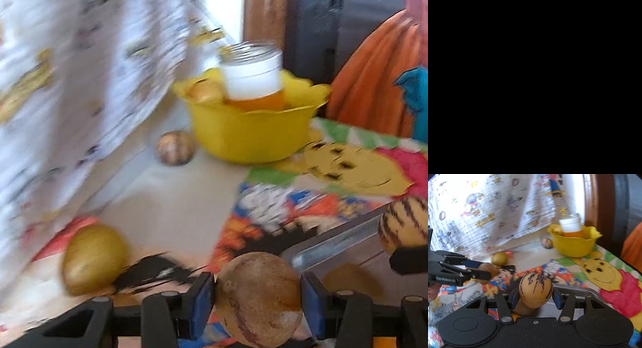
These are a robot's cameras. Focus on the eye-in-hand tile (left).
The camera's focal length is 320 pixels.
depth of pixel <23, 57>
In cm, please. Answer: 16.3 cm
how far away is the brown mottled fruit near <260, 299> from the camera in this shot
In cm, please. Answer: 13.1 cm
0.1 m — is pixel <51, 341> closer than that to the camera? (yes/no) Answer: Yes
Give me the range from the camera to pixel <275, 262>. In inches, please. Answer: 5.7 in
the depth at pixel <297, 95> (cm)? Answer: 48.4 cm
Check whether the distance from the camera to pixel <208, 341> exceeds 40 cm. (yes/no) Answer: No
